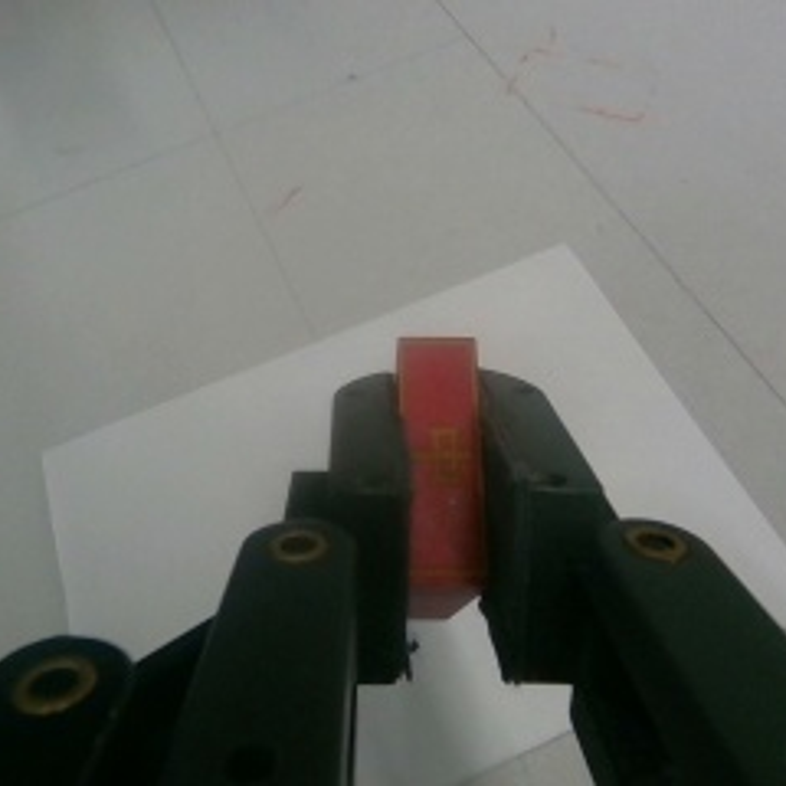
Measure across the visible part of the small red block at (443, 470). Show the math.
Physical size ≈ 4.0 cm
Endpoints: (436, 340), (451, 614)
Size in pixels = √((451 - 436)² + (614 - 340)²) = 274 px
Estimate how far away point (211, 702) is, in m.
0.051
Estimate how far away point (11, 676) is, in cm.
5.8
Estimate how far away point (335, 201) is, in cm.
21.1
